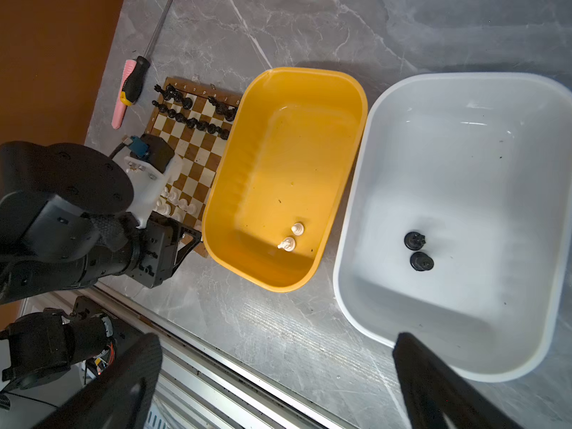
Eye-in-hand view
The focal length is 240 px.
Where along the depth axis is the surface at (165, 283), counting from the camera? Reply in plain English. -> Looking through the camera, the surface at (165, 283) is about 40.8 cm away.
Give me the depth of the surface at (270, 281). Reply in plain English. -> The z-distance from the camera to the surface at (270, 281) is 28.0 cm.
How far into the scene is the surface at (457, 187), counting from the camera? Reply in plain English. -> The surface at (457, 187) has a depth from the camera of 27.4 cm.
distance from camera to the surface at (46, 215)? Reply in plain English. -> The surface at (46, 215) appears at a camera distance of 13.8 cm.
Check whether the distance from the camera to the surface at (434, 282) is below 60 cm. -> Yes
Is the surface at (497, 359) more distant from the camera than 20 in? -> No
